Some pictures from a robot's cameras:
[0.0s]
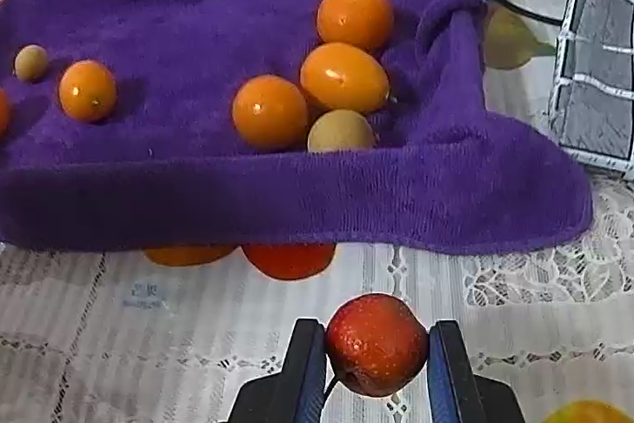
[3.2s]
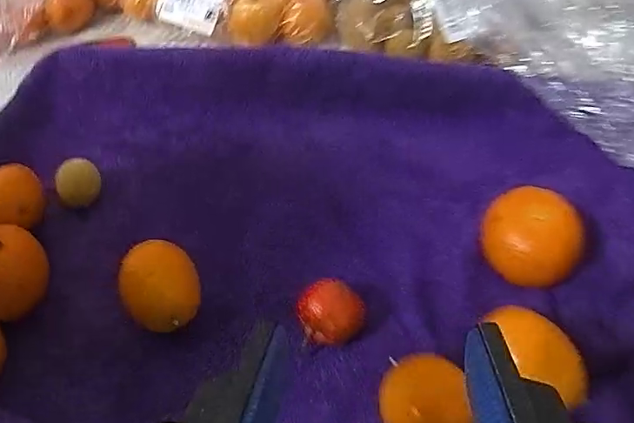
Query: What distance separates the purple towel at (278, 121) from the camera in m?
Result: Around 0.269 meters.
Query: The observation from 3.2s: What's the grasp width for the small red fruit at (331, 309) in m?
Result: Around 0.023 meters.
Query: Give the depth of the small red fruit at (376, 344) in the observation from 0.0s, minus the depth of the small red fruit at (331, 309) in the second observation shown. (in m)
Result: -0.076 meters.
